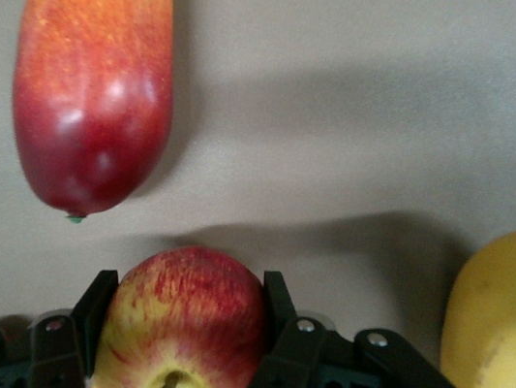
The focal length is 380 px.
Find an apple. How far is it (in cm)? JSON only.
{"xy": [187, 325], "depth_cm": 12.8}
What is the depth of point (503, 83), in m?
0.17
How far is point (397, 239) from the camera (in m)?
0.18
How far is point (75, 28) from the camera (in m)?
0.13
